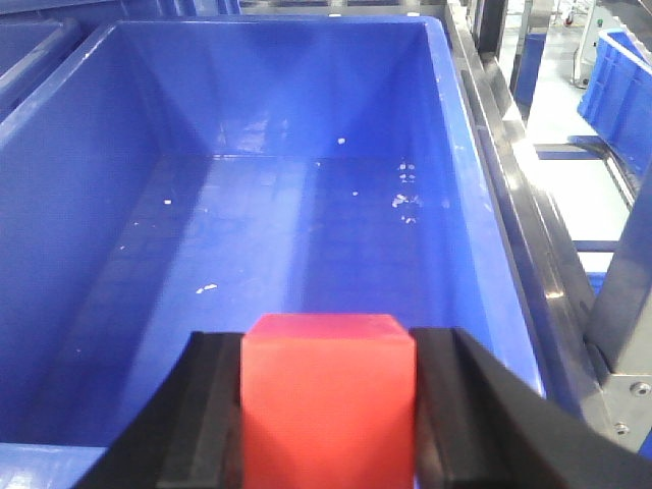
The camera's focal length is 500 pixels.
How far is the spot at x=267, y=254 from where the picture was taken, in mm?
512 mm.
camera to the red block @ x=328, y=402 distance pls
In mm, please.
94 mm.
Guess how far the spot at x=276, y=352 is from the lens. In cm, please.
9.3 cm.
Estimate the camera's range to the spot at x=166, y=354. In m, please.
0.430 m.
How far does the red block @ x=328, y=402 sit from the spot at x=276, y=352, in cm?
1.3 cm.
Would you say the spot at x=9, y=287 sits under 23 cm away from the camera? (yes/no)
No.
